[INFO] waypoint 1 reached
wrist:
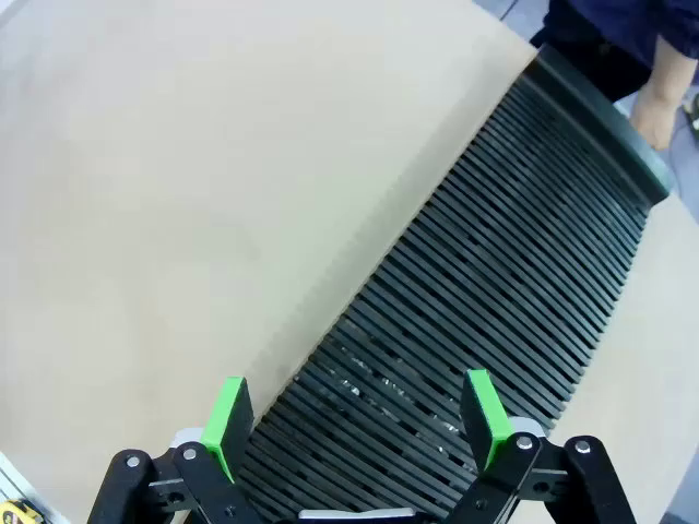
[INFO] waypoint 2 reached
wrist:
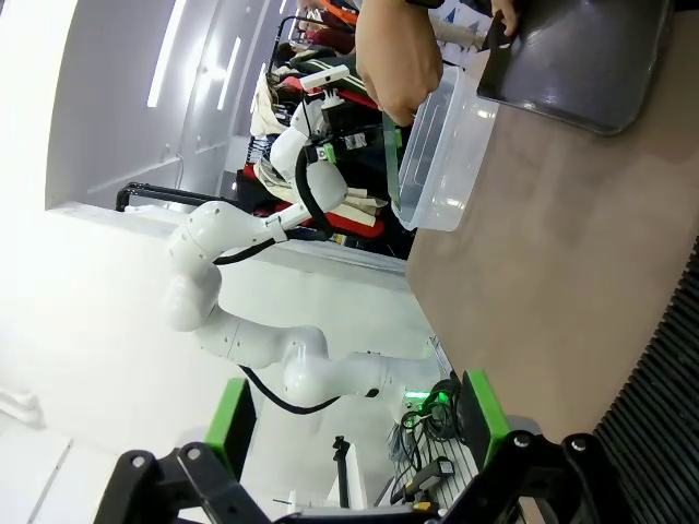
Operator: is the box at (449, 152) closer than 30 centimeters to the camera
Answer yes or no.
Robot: No
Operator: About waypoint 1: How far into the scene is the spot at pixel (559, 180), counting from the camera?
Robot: 27.9 centimeters
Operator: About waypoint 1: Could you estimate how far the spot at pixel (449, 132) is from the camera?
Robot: 29.1 centimeters
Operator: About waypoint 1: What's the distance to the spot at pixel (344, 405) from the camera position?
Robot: 22.8 centimeters
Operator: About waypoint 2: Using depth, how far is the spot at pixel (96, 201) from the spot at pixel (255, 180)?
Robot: 132.4 centimeters
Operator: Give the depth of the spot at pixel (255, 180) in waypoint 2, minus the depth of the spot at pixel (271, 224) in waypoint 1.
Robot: 182.6 centimeters
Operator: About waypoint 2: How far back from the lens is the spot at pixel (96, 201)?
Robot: 238.1 centimeters
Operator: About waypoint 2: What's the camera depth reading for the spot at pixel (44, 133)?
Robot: 159.3 centimeters
